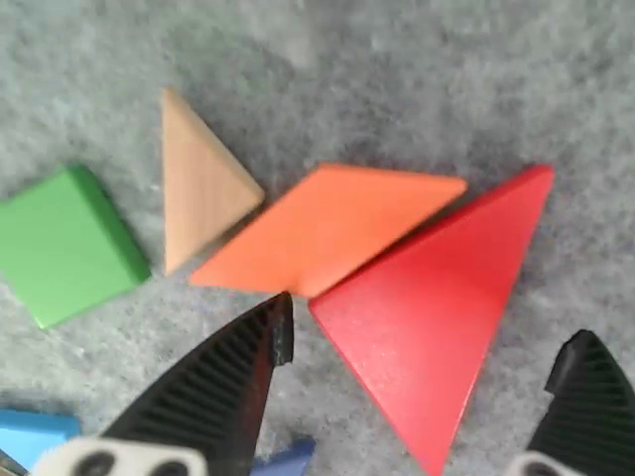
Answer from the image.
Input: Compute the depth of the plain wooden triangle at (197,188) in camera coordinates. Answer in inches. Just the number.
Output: 4.9
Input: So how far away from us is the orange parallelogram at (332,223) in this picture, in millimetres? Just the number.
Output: 122
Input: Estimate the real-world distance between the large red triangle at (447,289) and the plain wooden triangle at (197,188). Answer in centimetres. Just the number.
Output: 7.4
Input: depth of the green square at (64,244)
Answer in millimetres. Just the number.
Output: 129
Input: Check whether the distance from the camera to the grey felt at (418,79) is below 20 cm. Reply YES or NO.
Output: YES.
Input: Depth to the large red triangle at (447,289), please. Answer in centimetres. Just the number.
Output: 12.3
